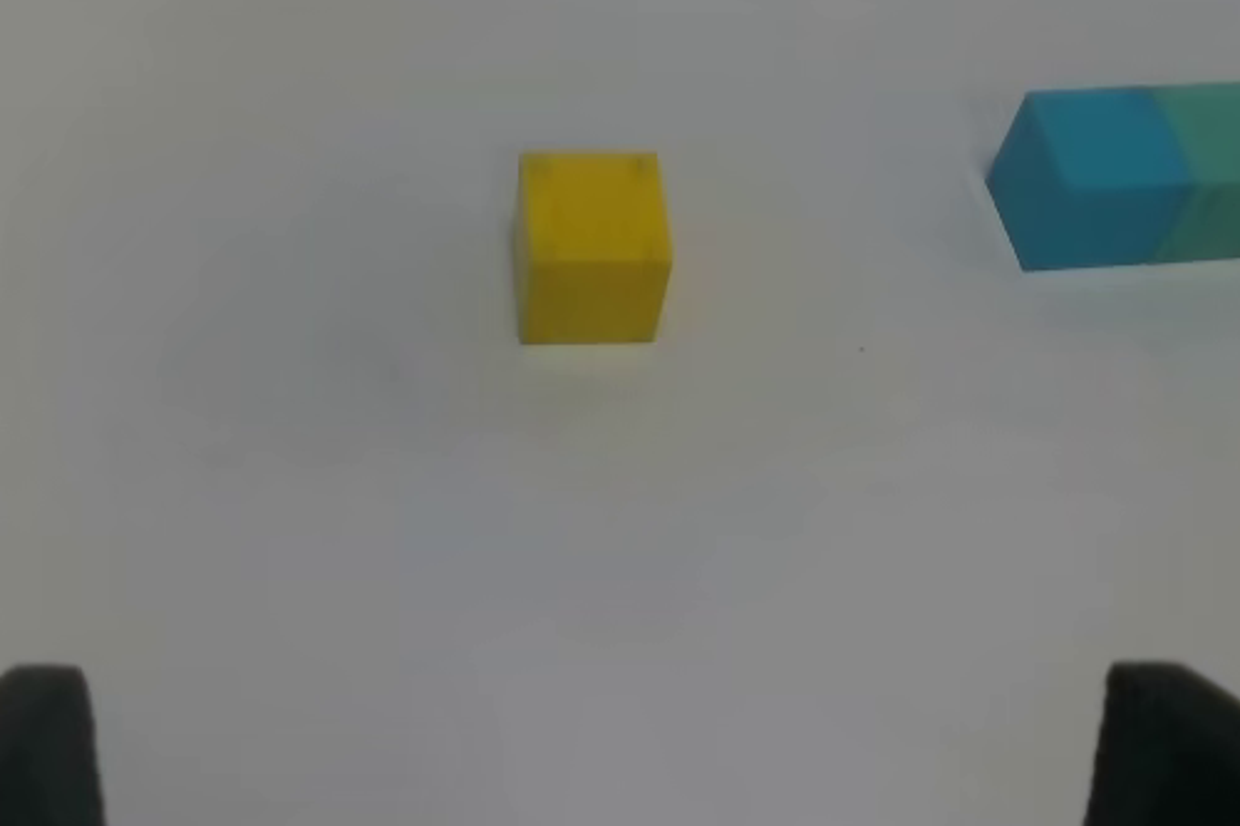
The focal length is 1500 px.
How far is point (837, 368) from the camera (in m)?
0.445
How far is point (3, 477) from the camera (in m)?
0.403
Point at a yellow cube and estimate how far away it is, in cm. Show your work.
Pixel: (593, 249)
Endpoints: (593, 155), (593, 343)
Span in the image = 343 - 155 = 188 px
Physical span ≈ 5.5 cm
Depth = focal length × physical span / span in the image = 1500 × 5.5 / 188 = 43.9 cm
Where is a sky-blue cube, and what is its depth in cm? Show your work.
Pixel: (1089, 177)
Endpoints: (988, 184), (1188, 172)
Span in the image = √((1188 - 988)² + (184 - 172)²) = 200 px
Physical span ≈ 6.2 cm
Depth = focal length × physical span / span in the image = 1500 × 6.2 / 200 = 46.5 cm
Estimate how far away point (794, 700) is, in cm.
38.2
